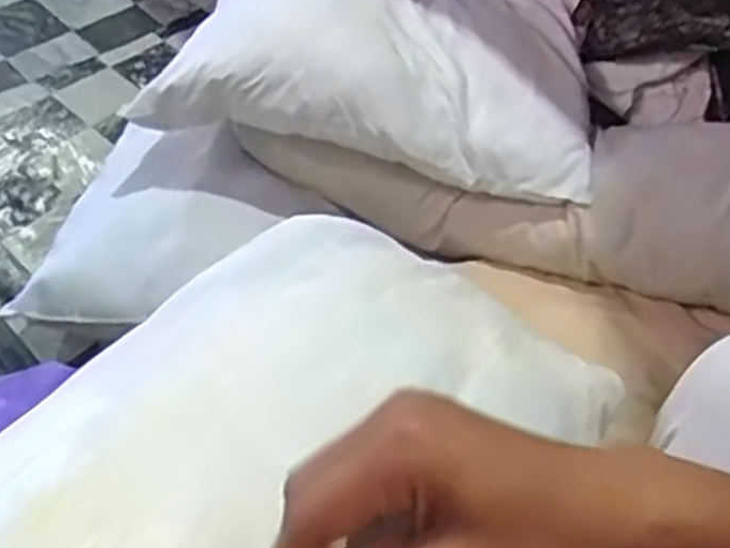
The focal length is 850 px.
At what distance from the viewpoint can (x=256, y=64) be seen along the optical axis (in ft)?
3.499

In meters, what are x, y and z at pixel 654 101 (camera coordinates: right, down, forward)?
(0.438, -0.262, 1.305)

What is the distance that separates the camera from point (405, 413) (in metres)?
0.281

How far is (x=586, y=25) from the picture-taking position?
4.263 ft

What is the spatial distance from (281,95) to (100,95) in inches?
23.70

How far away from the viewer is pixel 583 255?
1.115 meters

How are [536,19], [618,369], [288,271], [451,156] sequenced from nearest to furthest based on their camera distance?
1. [288,271]
2. [618,369]
3. [451,156]
4. [536,19]

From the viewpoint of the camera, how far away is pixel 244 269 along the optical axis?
0.498m

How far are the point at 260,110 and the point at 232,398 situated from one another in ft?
2.475

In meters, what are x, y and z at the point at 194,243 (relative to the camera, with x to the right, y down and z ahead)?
(-0.228, -0.040, 1.127)

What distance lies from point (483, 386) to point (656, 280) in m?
0.701

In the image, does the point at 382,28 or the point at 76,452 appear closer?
the point at 76,452

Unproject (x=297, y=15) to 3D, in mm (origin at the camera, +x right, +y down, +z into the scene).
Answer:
(-85, -326, 1069)

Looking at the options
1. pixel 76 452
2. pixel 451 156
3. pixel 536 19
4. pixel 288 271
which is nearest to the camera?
pixel 76 452

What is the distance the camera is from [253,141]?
1.225 m

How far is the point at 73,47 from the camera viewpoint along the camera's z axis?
1648 mm

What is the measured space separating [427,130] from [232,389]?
0.739 meters

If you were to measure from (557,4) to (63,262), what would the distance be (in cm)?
80.1

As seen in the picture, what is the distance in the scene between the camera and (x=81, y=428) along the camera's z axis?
370 millimetres

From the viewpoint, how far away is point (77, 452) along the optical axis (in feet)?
1.175

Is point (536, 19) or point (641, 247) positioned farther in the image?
point (536, 19)

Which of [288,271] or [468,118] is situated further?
[468,118]

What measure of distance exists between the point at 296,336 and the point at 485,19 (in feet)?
2.797
